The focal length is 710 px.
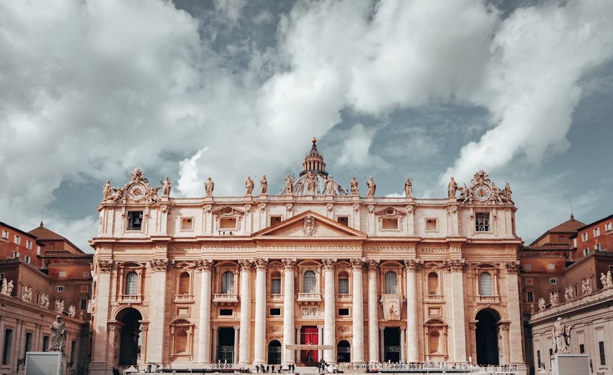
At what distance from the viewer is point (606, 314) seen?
2354 inches

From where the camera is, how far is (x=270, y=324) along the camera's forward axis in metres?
79.4

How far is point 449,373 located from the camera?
66125mm

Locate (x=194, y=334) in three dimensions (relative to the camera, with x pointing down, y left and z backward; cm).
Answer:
(1649, 1251, -7912)

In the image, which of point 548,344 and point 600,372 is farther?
point 548,344

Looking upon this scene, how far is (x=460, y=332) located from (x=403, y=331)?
6194 millimetres

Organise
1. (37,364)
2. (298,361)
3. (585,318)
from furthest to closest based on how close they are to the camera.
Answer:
(298,361) → (585,318) → (37,364)

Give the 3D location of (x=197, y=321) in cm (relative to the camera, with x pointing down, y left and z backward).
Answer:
(1511, 1229, -7944)

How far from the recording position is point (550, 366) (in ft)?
246

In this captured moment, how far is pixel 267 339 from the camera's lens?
78.8 metres

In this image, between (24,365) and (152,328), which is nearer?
(24,365)

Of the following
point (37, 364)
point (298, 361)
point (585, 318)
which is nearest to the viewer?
point (37, 364)

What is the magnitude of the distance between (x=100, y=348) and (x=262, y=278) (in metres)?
19.4

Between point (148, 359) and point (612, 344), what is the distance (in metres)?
47.2

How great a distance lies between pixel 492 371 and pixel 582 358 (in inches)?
641

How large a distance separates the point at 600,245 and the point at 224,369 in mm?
43768

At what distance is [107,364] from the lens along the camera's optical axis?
256 ft

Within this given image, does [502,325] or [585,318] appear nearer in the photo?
[585,318]

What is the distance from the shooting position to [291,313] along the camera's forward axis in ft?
258

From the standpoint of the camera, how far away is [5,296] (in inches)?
2378

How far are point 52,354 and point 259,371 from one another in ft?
81.2

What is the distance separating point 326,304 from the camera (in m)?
78.7

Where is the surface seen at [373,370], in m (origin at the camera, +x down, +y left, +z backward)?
(17.52, -6.43, -67.75)
